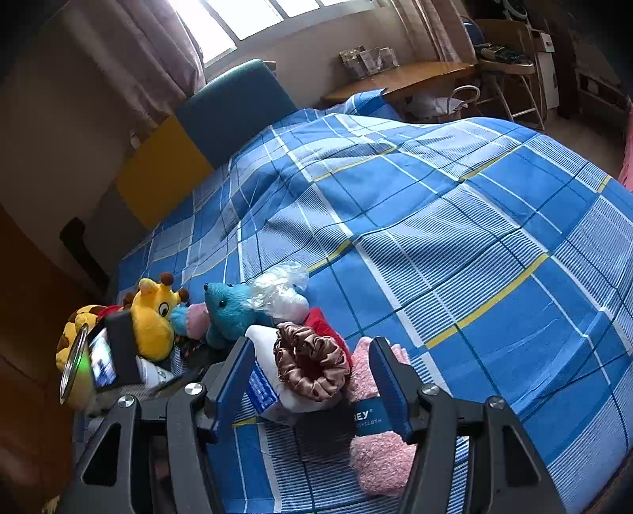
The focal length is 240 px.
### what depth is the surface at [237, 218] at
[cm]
49.2 centimeters

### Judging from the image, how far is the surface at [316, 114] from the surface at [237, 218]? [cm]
50.4 centimeters

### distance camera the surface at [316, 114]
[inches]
27.4 inches

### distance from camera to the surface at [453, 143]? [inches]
12.3 inches

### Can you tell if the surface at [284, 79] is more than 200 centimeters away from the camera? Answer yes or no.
No

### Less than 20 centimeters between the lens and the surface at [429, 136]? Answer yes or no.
No

